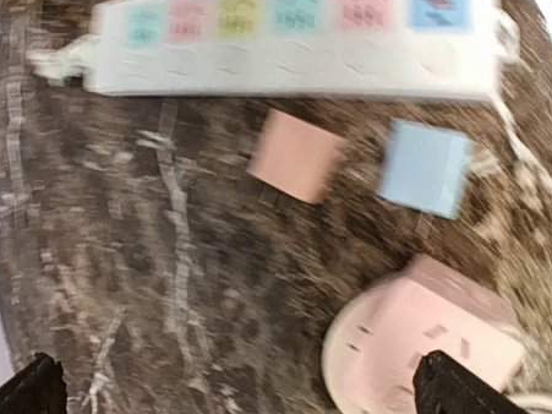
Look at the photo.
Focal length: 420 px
how far r the fingers from the white power strip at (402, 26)
(A) 35.5 cm
(B) 18.9 cm
(C) 10.1 cm
(B)

How far is the small pink adapter at (430, 308) from me, looking through this camera?
(A) 14.1 cm
(B) 30.5 cm
(C) 65.7 cm
(D) 6.6 cm
(A)

Gripper aimed at the small pink adapter at (430, 308), within 4 cm?
(A) No
(B) Yes
(A)

